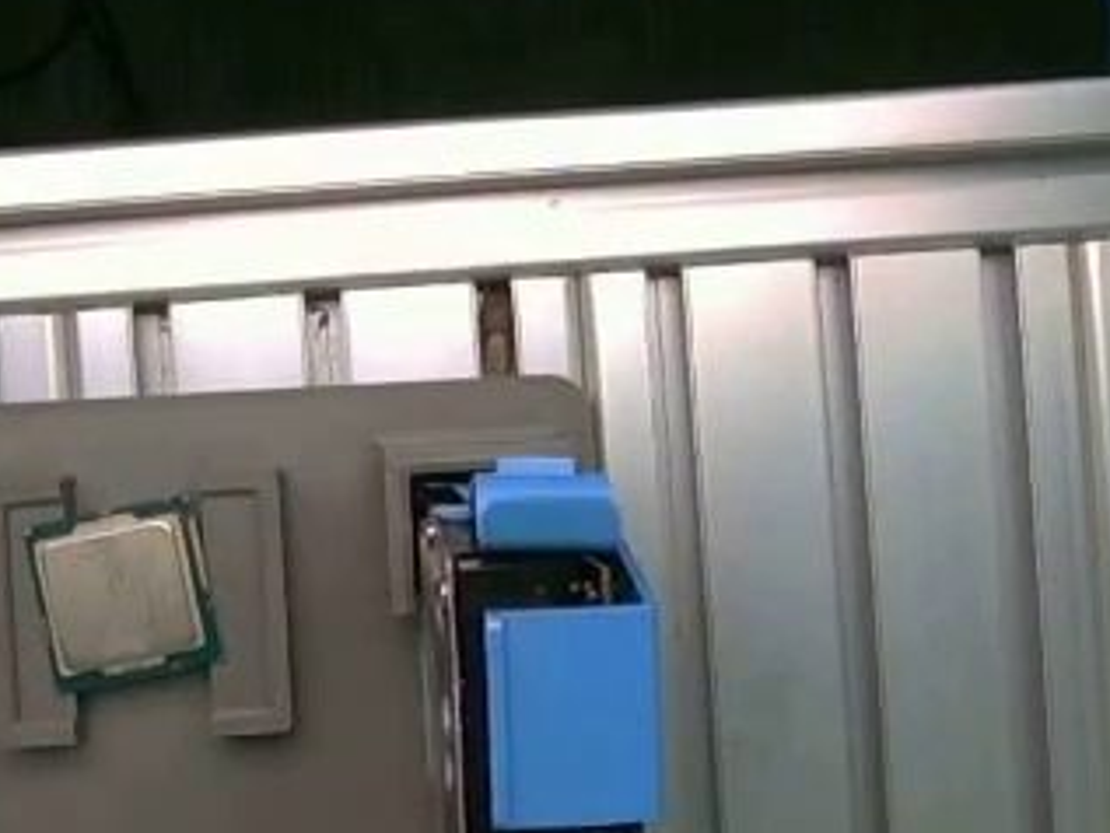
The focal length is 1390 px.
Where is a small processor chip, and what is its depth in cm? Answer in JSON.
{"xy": [124, 582], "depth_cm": 29.9}
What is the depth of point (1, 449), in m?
0.309
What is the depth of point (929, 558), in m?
0.327
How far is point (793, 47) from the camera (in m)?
1.180
